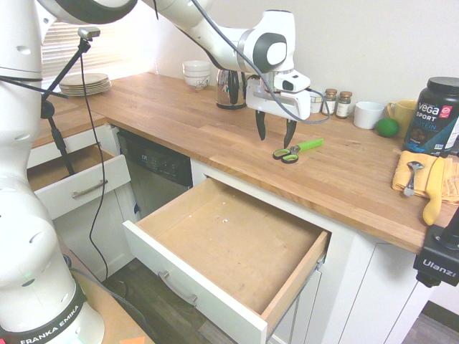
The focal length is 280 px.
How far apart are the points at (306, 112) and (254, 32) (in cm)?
23.3
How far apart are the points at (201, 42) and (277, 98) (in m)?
0.245
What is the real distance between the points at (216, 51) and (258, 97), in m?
0.189
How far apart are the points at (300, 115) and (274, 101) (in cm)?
8.8
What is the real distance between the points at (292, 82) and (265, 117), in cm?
16.7
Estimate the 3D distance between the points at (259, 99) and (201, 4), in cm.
37.0
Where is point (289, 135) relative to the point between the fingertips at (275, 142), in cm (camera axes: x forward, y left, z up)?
-6.1, -3.0, 1.4
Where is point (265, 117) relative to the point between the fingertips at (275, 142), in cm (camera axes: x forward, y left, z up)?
-1.3, 3.2, 7.5
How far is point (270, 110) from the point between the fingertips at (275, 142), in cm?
11.0
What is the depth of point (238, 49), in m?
0.604
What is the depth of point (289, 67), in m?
0.679
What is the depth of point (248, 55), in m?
0.592
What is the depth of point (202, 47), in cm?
63.7
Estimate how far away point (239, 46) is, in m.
0.601
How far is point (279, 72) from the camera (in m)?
0.677
